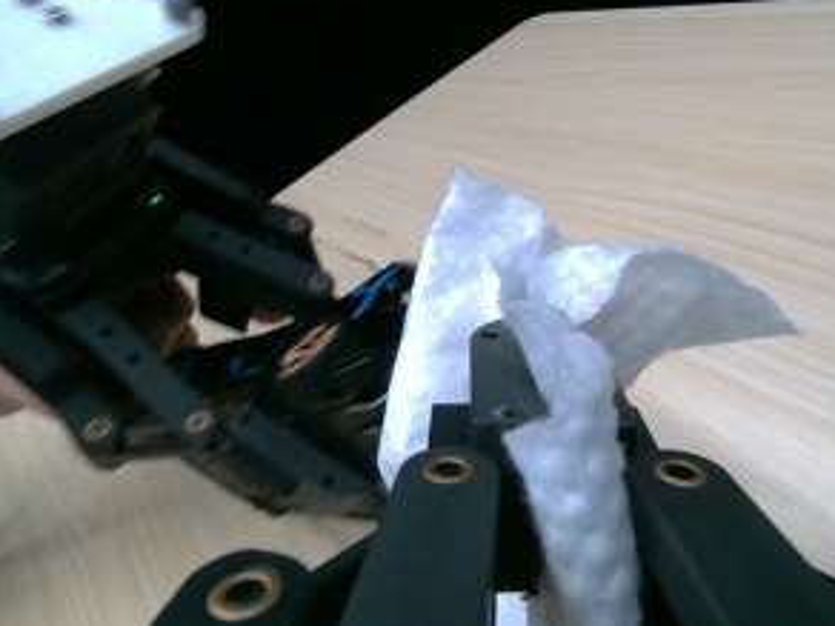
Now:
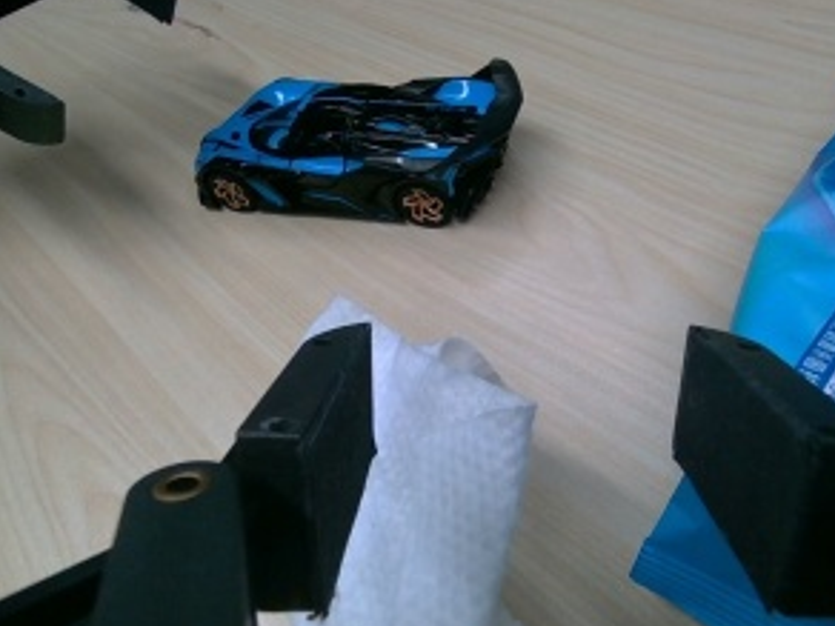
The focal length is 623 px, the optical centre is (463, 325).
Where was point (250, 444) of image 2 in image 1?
on the gripper
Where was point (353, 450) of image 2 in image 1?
on the gripper
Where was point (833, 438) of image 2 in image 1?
on the gripper
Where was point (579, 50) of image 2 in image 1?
out of view
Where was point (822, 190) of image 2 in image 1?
out of view
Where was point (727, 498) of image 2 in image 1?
on the gripper
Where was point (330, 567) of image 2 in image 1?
on the gripper
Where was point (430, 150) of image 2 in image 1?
hidden
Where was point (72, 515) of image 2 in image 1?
out of view
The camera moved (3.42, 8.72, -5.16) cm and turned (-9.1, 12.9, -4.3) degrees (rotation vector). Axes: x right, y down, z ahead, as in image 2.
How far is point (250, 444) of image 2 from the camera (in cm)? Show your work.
Same point in image 1: it moves with the camera, so can't triangulate
Estimated depth ≈ 6.8 cm
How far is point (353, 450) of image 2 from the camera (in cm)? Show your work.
Same point in image 1: it moves with the camera, so can't triangulate
Estimated depth ≈ 8.8 cm
